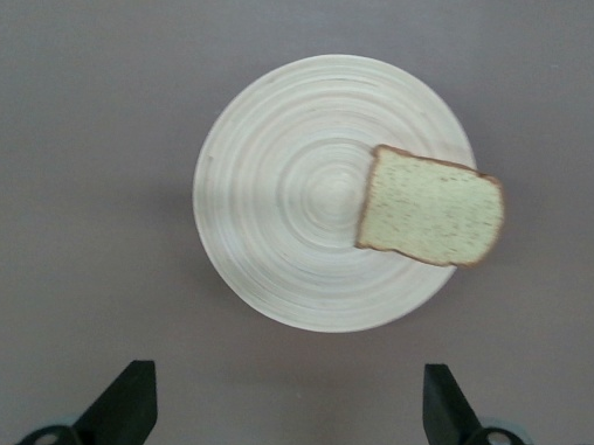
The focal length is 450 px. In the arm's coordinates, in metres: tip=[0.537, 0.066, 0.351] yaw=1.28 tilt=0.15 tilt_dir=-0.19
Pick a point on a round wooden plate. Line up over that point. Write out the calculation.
Round wooden plate: at (282, 196)
Spot straight below the gripper: (306, 184)
Gap right in the picture: about -0.027 m
Gap up in the picture: about -0.012 m
Picture right, in the arm's axes = (cos(yaw), sin(yaw)) = (cos(1.28), sin(1.28)) = (0.287, 0.958)
Picture up, in the arm's axes = (-sin(yaw), cos(yaw)) = (-0.958, 0.287)
Move = gap right * picture right + gap up * picture up = -0.027 * (0.287, 0.958) + (-0.012) * (-0.958, 0.287) = (0.004, -0.029) m
Goal = tip + move = (0.537, 0.066) + (0.004, -0.029) = (0.541, 0.037) m
Distance to move = sqrt(0.004^2 + (-0.029)^2) = 0.029 m
Lined up before moving (within 0.02 m)? 0.029 >= 0.02, so no
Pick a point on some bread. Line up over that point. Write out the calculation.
Bread: at (430, 207)
Spot straight below the gripper: (306, 184)
Gap right in the picture: about 0.130 m
Gap up in the picture: about -0.019 m
Picture right, in the arm's axes = (cos(yaw), sin(yaw)) = (cos(1.28), sin(1.28)) = (0.287, 0.958)
Picture up, in the arm's axes = (-sin(yaw), cos(yaw)) = (-0.958, 0.287)
Move = gap right * picture right + gap up * picture up = 0.130 * (0.287, 0.958) + (-0.019) * (-0.958, 0.287) = (0.056, 0.119) m
Goal = tip + move = (0.537, 0.066) + (0.056, 0.119) = (0.593, 0.185) m
Distance to move = sqrt(0.056^2 + 0.119^2) = 0.132 m
Lined up before moving (within 0.02 m)? 0.132 >= 0.02, so no
